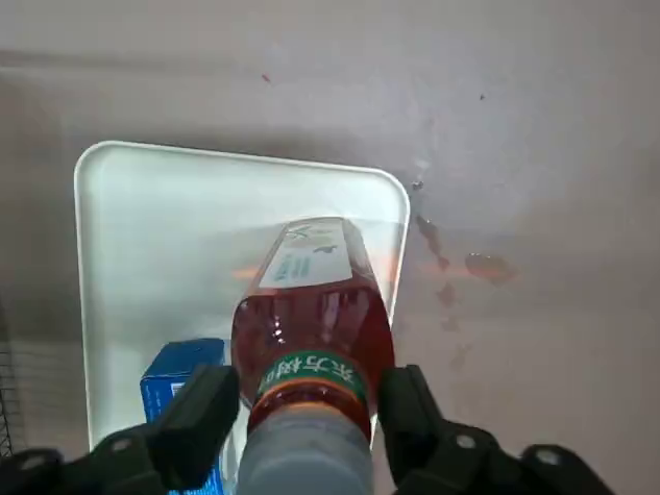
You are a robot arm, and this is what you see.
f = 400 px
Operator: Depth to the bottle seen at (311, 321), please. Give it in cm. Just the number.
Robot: 15.4
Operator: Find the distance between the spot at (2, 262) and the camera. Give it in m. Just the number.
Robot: 0.344
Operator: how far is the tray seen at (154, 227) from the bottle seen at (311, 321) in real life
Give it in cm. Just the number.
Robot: 23.3
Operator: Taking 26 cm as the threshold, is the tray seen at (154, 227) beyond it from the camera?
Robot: Yep
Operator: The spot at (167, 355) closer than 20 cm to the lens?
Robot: Nope
